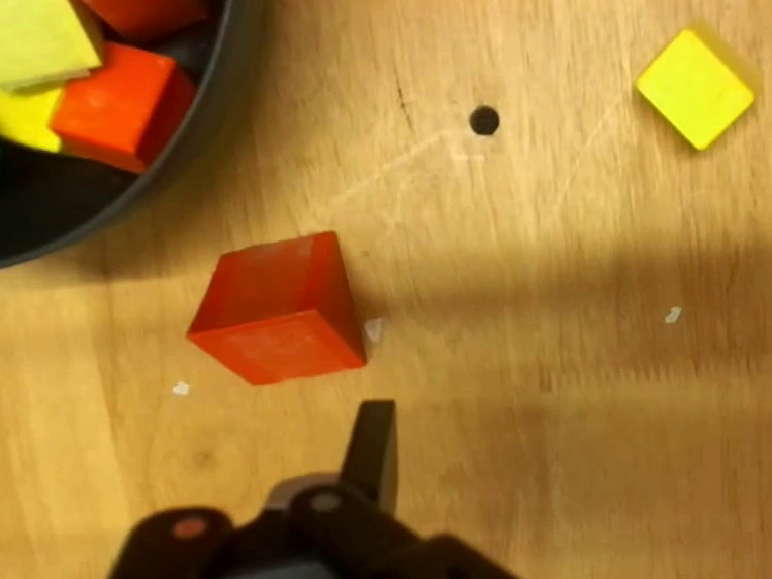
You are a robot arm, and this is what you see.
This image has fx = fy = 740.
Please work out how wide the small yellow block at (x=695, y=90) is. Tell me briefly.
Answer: My estimate is 1.1 inches.
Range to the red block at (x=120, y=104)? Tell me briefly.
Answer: It's 8.5 inches away.
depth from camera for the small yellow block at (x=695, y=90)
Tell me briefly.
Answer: 8.2 inches.
